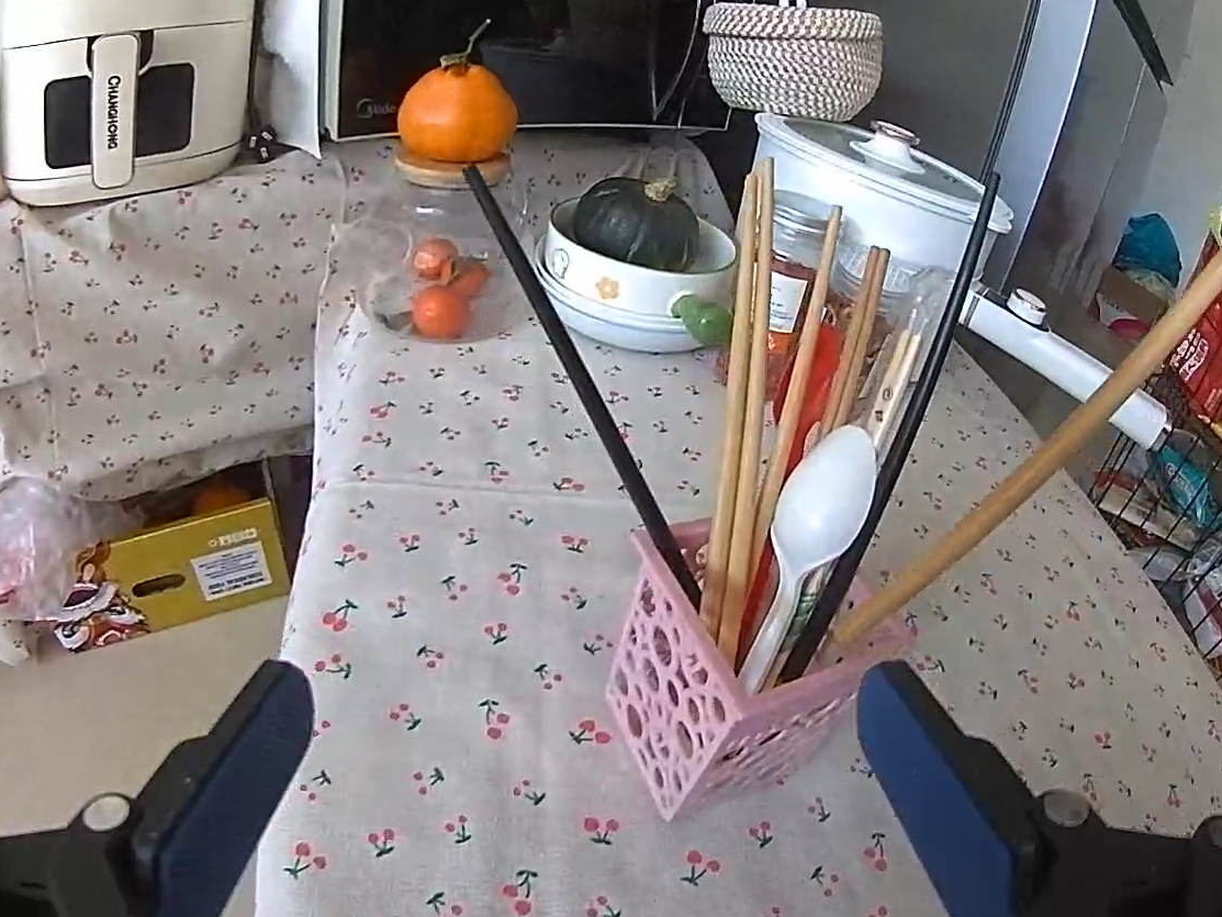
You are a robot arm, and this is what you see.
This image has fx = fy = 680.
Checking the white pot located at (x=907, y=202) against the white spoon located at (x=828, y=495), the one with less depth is the white spoon.
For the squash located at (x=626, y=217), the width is ten centimetres.
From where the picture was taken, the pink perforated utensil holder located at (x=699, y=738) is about twenty-one centimetres away.
